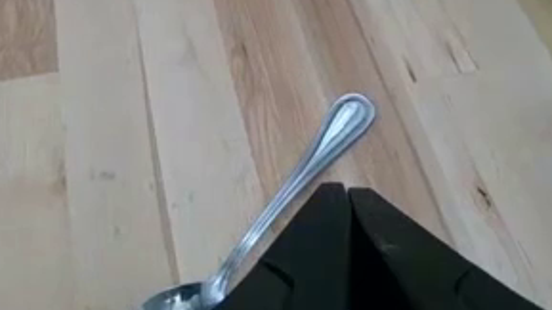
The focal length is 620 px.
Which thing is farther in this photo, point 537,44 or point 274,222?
point 537,44

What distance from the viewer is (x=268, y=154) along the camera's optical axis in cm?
30.3

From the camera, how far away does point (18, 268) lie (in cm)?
27.2

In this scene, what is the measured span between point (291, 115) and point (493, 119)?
105mm

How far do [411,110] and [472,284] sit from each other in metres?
0.256

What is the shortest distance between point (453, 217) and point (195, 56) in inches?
6.12

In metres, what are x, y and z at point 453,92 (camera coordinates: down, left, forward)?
(-0.033, -0.094, 0.325)

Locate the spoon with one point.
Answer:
[254, 240]

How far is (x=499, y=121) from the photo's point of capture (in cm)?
31.6

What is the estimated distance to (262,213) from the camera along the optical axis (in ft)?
0.944

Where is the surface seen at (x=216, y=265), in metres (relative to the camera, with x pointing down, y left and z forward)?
(0.047, 0.025, 0.275)

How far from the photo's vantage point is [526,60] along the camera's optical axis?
33.7 cm

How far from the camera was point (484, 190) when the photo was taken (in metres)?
0.296

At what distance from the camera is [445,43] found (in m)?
0.341

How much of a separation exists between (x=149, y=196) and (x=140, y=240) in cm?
2.2

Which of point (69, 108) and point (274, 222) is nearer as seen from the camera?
point (274, 222)

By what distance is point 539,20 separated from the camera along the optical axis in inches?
13.87
